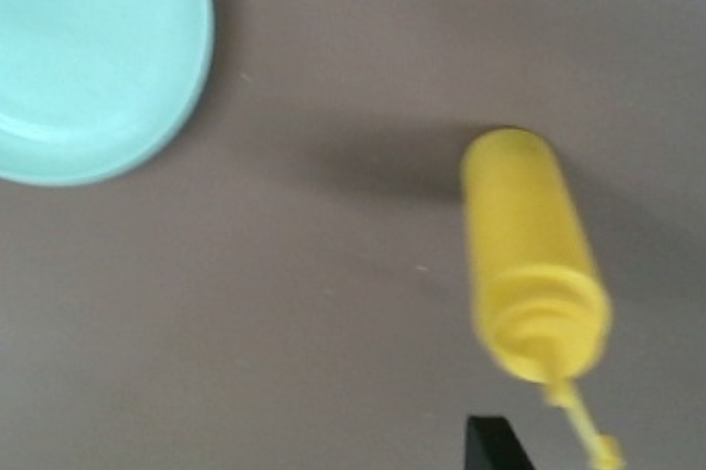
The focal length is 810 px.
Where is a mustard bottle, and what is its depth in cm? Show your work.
Position in the image: (529, 253)
Edge pixels: (470, 306), (608, 295)
Size in pixels = √((608 − 470)² + (306 − 295)²) = 138 px
Physical size ≈ 5.2 cm
Depth = focal length × physical size / size in pixels = 810 × 5.2 / 138 = 30.5 cm
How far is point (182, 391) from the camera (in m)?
0.524
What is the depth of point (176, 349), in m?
0.510
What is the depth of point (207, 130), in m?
0.443
